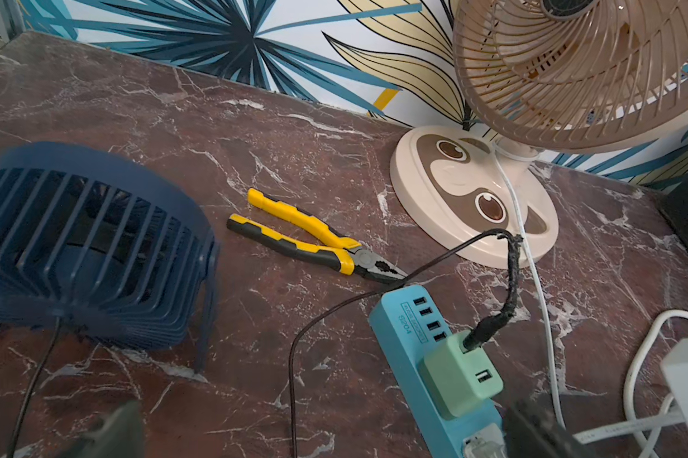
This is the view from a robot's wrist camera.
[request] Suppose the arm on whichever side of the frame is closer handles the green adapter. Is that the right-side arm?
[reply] Yes
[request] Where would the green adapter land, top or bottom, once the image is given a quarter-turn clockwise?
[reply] Bottom
